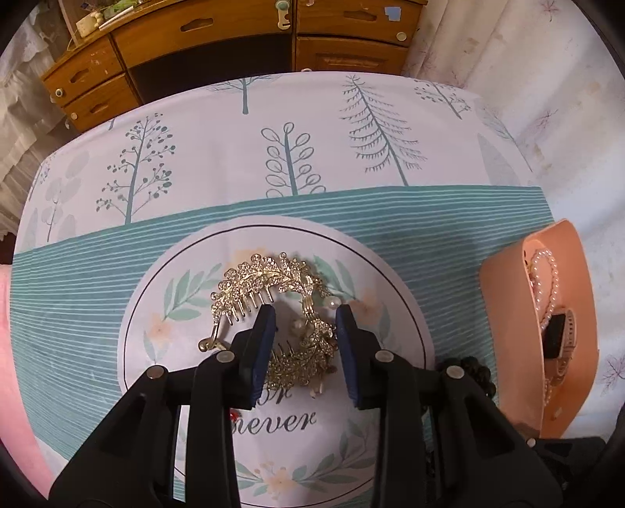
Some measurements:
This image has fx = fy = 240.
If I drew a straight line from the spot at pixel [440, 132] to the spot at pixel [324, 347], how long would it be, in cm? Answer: Approximately 21.3 centimetres.
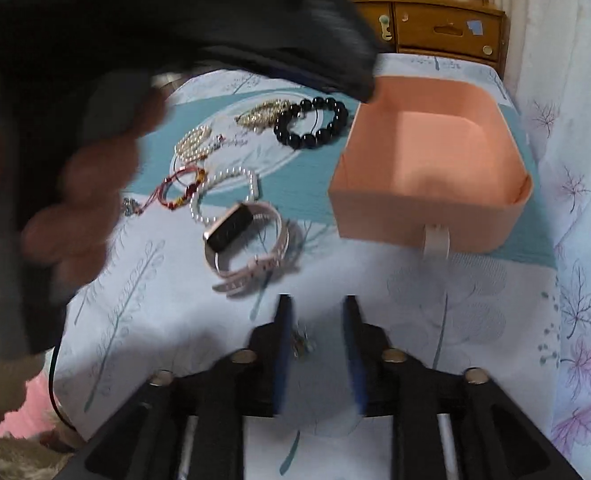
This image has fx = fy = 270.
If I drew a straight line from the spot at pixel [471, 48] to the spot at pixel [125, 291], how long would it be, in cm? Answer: Approximately 100.2 centimetres.
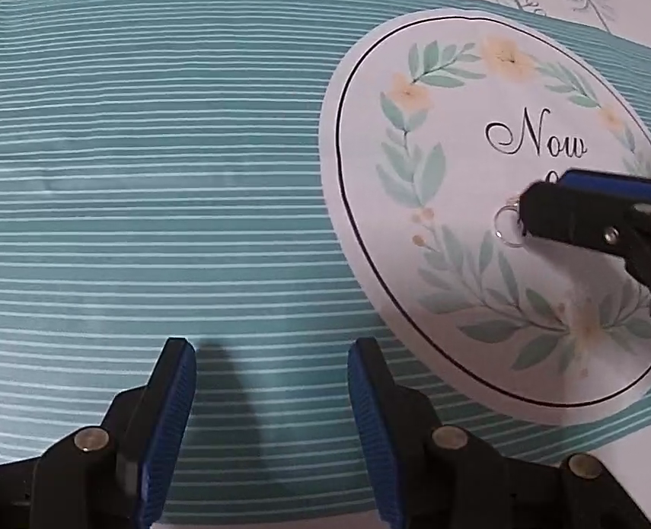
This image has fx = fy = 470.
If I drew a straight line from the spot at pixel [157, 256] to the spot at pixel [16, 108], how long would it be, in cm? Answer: Approximately 9.2 centimetres.
